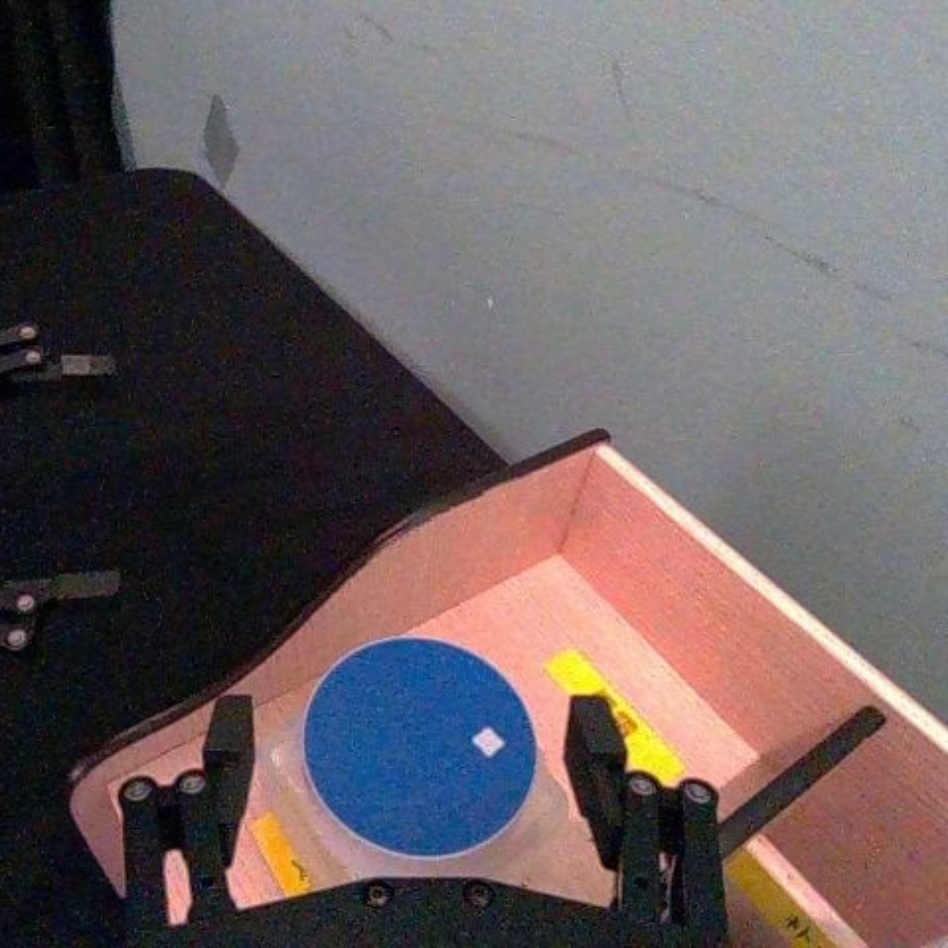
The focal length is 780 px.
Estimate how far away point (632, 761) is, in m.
0.232
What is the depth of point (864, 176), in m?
0.241
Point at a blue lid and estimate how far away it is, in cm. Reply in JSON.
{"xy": [421, 749], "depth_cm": 16.7}
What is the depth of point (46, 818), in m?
0.289
